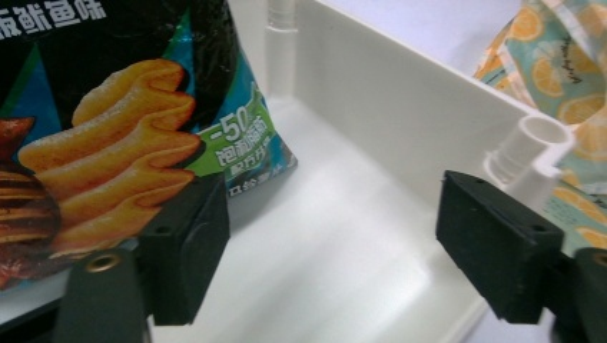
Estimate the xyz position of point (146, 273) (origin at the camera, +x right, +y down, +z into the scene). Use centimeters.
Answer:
(-3.4, 2.2, 6.7)

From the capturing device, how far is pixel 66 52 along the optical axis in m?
0.10

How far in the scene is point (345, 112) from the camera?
214 millimetres

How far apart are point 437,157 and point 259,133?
0.10 meters

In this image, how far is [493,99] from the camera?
133 millimetres

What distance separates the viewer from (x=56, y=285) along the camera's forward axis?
0.14 metres

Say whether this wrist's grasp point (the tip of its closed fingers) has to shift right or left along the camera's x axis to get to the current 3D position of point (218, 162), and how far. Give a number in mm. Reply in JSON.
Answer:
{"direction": "left", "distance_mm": 52}

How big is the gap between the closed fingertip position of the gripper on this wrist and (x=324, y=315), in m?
0.07

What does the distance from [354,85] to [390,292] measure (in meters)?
0.12

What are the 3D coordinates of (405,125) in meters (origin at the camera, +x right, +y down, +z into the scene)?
(0.058, -0.027, 0.177)

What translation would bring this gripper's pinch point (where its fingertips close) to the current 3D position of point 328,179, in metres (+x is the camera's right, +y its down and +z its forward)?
(0.007, -0.003, 0.090)

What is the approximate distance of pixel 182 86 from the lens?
12.9 centimetres

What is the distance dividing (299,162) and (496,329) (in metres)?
0.14

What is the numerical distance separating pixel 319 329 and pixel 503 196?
10.2cm

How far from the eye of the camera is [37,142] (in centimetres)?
11.5

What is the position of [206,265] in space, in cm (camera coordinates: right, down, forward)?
(-2.5, 2.4, 8.0)

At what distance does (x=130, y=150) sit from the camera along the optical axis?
0.13m

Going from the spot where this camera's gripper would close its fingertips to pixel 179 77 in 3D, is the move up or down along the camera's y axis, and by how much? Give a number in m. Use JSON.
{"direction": "up", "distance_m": 0.046}

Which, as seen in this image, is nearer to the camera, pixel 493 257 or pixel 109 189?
pixel 493 257

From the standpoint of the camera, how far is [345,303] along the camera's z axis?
15.3cm

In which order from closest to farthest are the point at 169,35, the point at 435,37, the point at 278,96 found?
the point at 169,35 → the point at 278,96 → the point at 435,37

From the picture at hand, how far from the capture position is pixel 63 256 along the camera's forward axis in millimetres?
141

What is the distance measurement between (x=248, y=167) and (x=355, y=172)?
78mm

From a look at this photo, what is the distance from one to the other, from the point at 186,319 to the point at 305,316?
0.09 meters

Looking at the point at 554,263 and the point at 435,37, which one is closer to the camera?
the point at 554,263

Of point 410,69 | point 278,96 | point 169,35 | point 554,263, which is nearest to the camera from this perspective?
point 554,263

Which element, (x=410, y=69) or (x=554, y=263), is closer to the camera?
(x=554, y=263)
